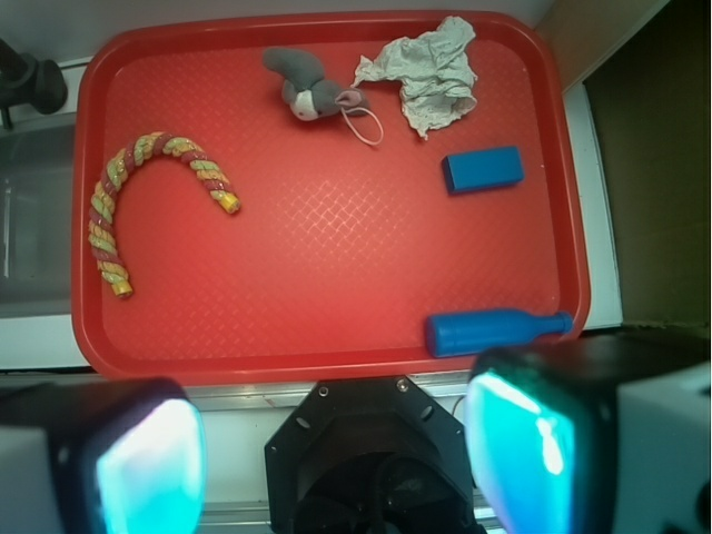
[request] What's the camera's distance to the crumpled white cloth located at (433, 78)?
[reply] 291 mm
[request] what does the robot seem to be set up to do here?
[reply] It looks set up to pick up or sort the loose objects on the tray, though nothing is being grasped yet.
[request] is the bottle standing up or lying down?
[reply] lying on its side
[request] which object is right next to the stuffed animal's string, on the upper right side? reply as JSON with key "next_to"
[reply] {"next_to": "crumpled white paper"}
[request] What depth would a depth sensor at the camera report for the blue bottle located at (495, 329)?
[reply] 265 mm
[request] The flat blue block located at (484, 169) is how far from the camera?
[reply] 295 mm
[request] how far is the crumpled white cloth located at (433, 78) from the blue bottle located at (495, 329) in real life
[reply] 205 mm
